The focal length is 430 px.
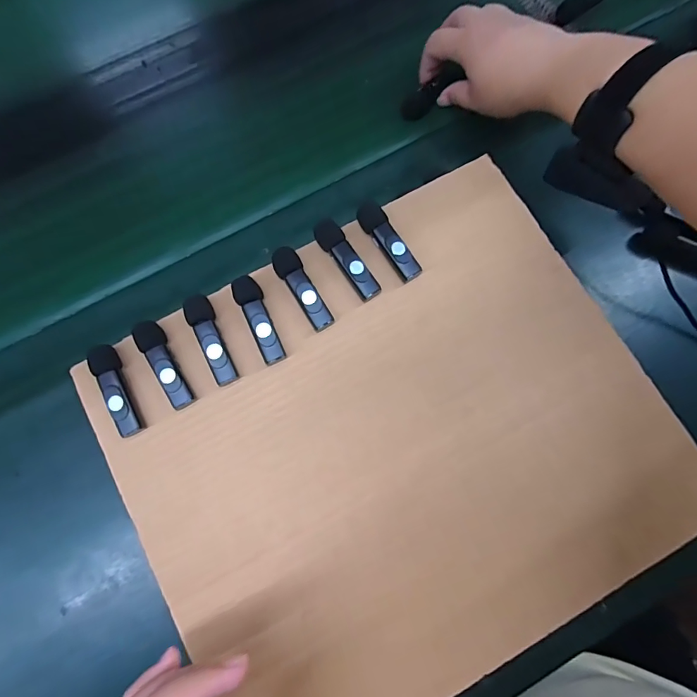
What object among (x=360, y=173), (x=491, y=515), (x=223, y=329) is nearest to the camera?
(x=491, y=515)

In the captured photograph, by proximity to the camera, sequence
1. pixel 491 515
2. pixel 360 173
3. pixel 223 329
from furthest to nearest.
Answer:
pixel 360 173, pixel 223 329, pixel 491 515

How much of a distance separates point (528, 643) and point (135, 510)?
0.255m

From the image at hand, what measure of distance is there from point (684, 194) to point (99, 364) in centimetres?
38.0

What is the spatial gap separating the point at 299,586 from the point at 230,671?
78mm

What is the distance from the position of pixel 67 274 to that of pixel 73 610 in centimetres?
27.7

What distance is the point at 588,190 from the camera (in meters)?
0.338

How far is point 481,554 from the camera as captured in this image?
26.8 centimetres

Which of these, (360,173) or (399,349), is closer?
(399,349)

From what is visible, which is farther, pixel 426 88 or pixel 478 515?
pixel 426 88

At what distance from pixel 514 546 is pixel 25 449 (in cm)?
36.7

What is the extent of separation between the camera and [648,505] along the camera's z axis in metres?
0.293

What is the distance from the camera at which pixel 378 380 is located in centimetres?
29.9

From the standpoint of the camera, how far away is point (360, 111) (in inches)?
17.13

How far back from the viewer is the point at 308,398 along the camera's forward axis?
0.296m

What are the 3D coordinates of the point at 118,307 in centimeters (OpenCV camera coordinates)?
(-19.7, -3.5, 36.1)

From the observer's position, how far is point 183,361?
0.974ft

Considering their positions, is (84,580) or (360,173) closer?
(84,580)

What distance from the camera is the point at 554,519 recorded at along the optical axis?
0.913 feet

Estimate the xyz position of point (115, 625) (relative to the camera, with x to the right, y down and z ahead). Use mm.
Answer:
(-167, 199, 303)

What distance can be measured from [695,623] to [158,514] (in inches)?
35.46

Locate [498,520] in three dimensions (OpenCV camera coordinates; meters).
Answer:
(0.093, 0.107, 0.273)

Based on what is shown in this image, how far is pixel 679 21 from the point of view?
1.405 ft
